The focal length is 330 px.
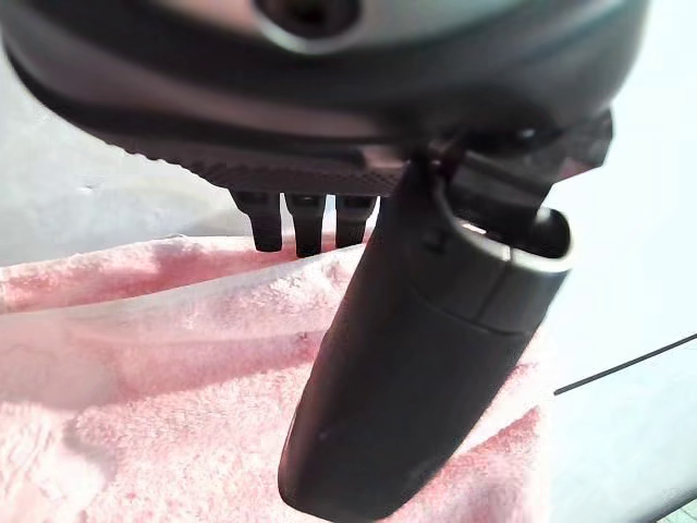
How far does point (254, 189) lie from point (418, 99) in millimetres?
50

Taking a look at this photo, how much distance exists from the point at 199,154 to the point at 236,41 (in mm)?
24

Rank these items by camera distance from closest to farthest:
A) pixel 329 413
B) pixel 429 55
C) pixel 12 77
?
pixel 429 55 → pixel 329 413 → pixel 12 77

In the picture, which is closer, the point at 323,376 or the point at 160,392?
the point at 323,376

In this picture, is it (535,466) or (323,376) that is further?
(535,466)

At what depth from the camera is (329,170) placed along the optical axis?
0.214 ft

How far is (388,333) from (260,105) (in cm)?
4.4

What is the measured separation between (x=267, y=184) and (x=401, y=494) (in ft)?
0.260

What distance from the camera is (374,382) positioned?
2.53 inches

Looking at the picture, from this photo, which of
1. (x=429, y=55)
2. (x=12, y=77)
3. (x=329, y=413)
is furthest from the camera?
(x=12, y=77)

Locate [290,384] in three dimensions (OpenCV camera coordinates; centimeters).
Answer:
(-2.9, 5.7, 16.6)

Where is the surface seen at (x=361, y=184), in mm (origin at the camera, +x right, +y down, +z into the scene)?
(3, -21, 78)

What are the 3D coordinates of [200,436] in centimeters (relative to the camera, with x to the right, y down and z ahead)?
(-7.4, 8.2, 16.5)

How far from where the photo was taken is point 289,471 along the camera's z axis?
0.293 feet

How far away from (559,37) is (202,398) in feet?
0.610

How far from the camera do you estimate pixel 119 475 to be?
0.161 m

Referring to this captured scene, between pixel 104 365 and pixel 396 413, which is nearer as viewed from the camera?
pixel 396 413

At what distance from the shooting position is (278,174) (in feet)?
0.253

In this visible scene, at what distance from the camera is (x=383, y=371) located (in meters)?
0.062

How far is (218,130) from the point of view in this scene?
5.6cm

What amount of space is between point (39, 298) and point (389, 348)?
0.195 m

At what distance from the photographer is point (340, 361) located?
0.235 feet

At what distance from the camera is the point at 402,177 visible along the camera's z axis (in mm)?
61
